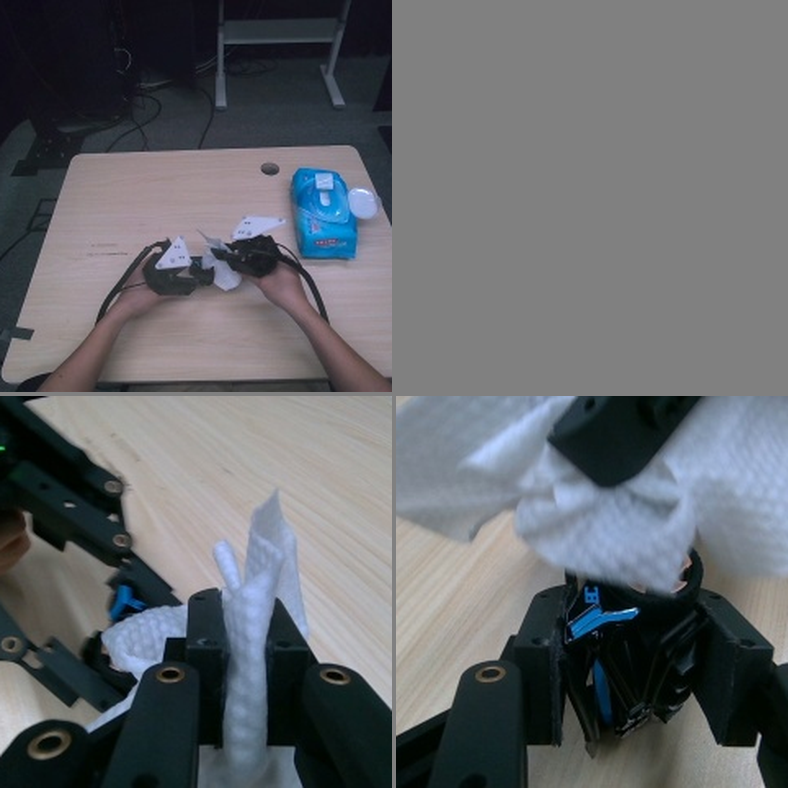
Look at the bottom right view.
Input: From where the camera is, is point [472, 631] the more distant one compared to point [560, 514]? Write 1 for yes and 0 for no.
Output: 1
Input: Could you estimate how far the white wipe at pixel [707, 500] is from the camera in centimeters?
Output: 8.2 centimeters from the camera.
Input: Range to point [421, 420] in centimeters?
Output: It's roughly 7.0 centimeters from the lens.
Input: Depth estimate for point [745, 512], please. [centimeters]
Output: 8.3 centimeters from the camera.
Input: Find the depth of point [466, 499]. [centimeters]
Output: The depth is 8.2 centimeters.
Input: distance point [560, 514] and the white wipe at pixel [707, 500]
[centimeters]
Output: Around 3.4 centimeters.
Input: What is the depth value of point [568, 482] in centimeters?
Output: Looks like 7.9 centimeters.
